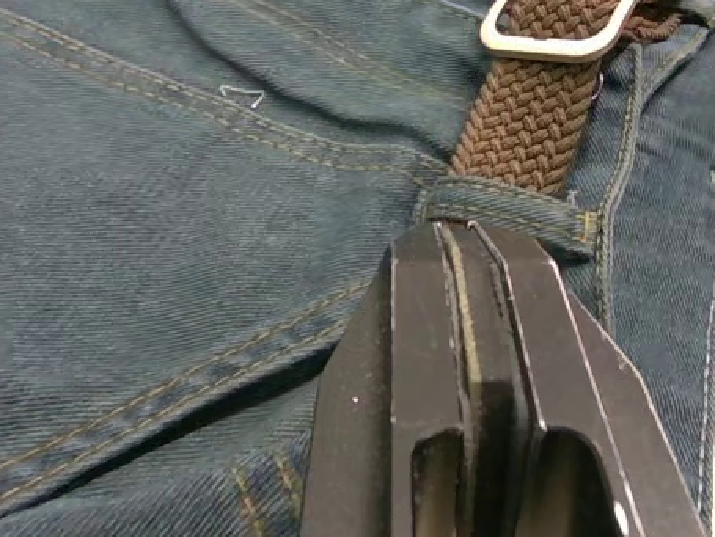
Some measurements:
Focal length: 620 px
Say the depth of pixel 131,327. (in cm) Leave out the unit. 15
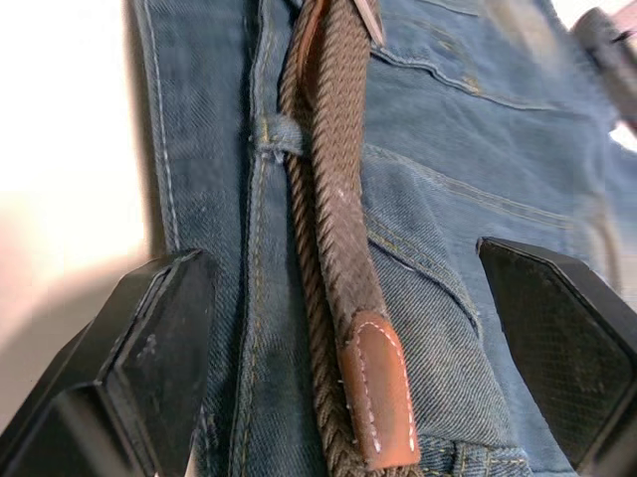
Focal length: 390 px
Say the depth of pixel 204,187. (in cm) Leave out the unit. 11
